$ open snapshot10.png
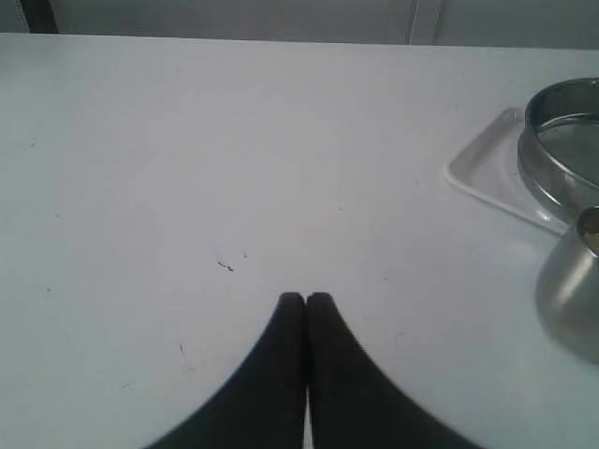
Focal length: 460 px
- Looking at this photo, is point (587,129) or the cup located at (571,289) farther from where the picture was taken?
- The farther one is point (587,129).
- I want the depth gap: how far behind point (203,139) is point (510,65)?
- Roughly 16.7 cm.
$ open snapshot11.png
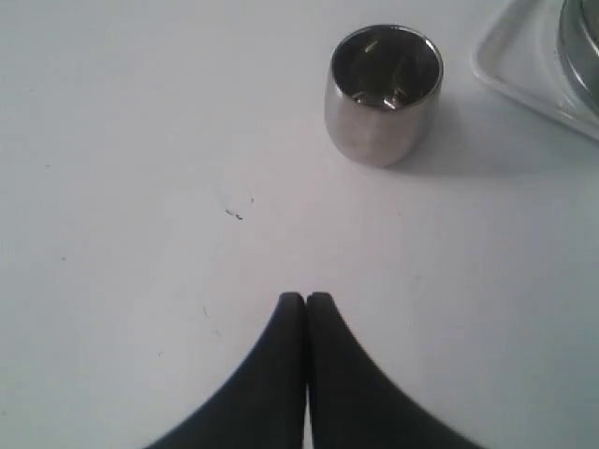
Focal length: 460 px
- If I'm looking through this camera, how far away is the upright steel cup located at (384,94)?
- Looks like 32.9 cm.
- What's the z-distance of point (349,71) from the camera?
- It's 29.9 cm away.
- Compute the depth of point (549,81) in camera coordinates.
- Approximately 35.6 cm.
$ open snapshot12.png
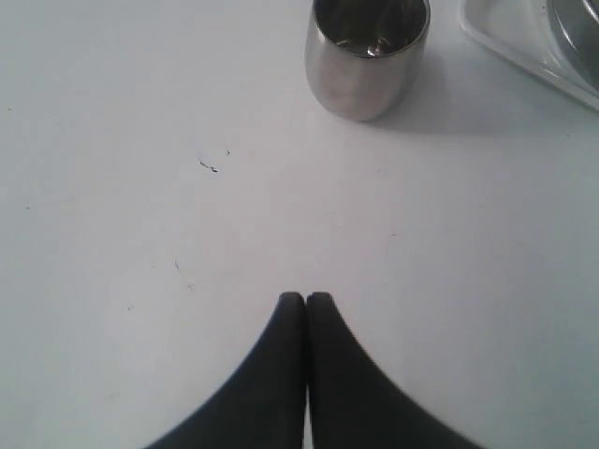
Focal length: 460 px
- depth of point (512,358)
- Roughly 26.1 cm from the viewpoint.
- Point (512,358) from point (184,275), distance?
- That's roughly 19.4 cm.
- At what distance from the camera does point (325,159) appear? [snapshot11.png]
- 33.4 cm.
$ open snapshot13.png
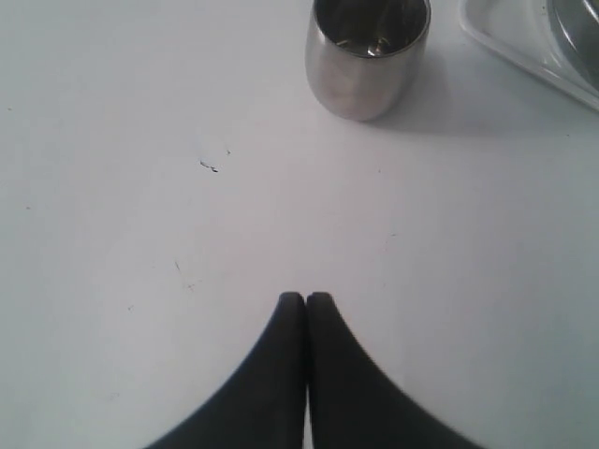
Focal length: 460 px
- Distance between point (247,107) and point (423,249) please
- Looks like 15.3 cm.
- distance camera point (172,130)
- Roughly 31.5 cm from the viewpoint.
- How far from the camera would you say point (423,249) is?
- That's 28.6 cm.
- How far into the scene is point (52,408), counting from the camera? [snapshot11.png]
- Somewhere near 26.4 cm.
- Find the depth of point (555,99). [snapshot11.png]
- Roughly 34.9 cm.
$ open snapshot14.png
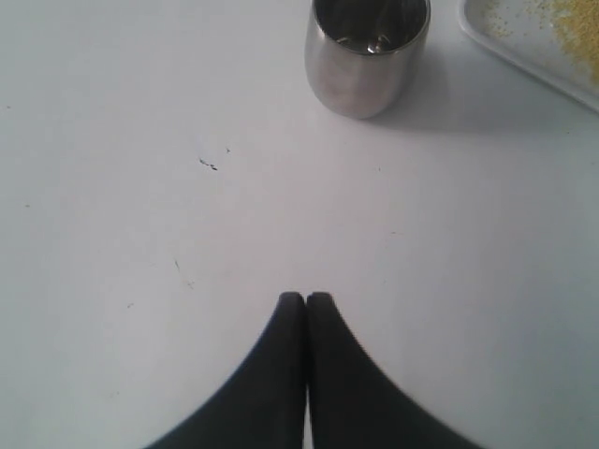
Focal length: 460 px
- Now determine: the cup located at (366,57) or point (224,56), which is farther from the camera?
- I think point (224,56).
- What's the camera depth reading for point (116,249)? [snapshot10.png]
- The depth is 33.0 cm.
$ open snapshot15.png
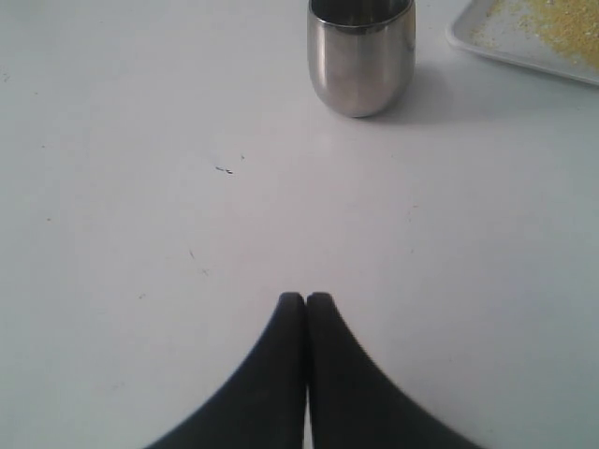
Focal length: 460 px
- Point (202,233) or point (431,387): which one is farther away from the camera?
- Point (202,233), it's more distant.
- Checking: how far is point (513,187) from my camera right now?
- I'd estimate 28.5 cm.
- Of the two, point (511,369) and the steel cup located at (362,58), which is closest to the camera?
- Point (511,369) is in front.
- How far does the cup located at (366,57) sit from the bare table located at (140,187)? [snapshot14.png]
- Close to 16.7 cm.
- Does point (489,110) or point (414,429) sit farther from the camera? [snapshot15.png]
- Looks like point (489,110).
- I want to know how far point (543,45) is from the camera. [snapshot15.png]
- It's about 38.1 cm away.
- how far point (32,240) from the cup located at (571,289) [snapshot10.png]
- 35.7 cm
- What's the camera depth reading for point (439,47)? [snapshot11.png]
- I'd say 37.8 cm.
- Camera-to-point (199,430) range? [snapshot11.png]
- About 6.3 cm.
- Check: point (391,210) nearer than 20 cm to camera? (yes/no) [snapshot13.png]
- no
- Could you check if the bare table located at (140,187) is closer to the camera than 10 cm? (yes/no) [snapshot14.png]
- no
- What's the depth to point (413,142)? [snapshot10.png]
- I'd say 46.7 cm.
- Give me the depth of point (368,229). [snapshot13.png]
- Maybe 29.0 cm.
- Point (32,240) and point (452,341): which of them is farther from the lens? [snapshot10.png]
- Looks like point (32,240).
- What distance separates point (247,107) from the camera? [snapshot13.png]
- 32.4 cm or so.
